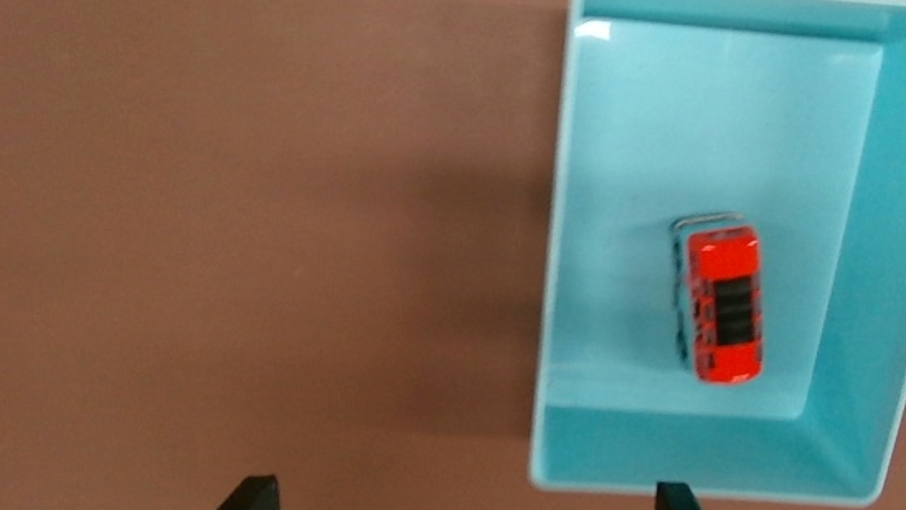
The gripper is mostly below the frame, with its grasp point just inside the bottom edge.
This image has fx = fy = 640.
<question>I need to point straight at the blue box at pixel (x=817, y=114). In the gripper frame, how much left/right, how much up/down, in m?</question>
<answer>right 0.233, then up 0.134</answer>
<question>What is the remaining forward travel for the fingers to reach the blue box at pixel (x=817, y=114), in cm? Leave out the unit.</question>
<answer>31.4</answer>
